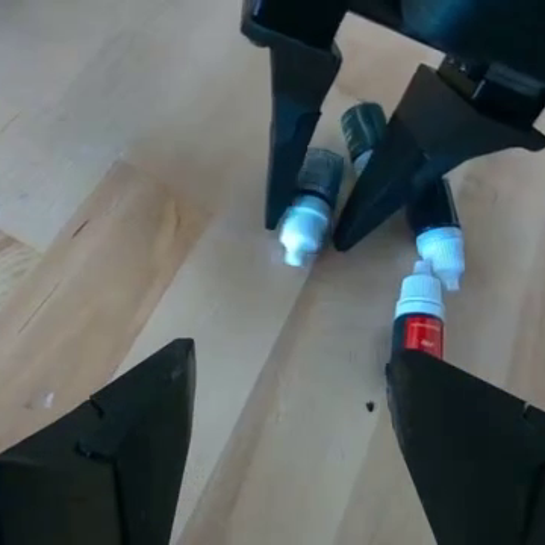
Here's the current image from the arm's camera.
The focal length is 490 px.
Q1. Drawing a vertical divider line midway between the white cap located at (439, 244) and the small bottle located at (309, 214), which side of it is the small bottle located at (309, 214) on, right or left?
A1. left

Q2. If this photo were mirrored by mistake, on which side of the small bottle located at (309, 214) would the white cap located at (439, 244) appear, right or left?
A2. left

